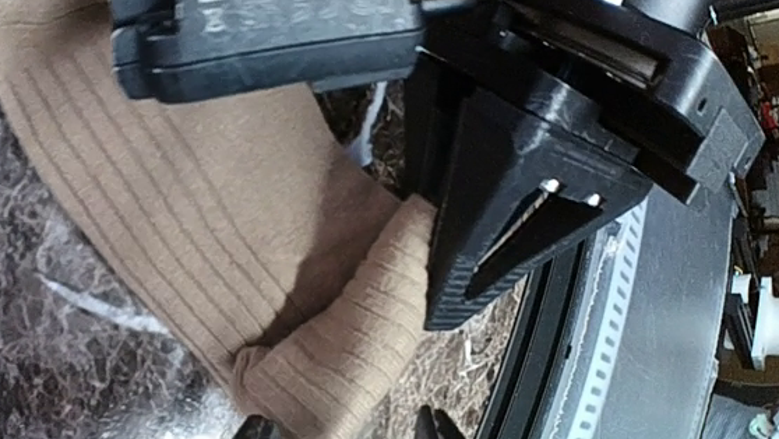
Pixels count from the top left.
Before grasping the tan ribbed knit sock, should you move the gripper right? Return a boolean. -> false
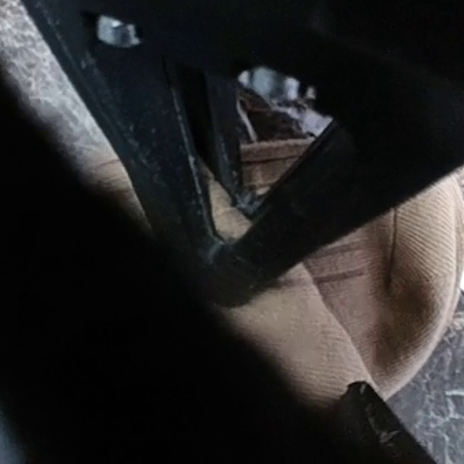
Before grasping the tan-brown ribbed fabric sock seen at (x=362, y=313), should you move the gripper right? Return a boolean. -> true
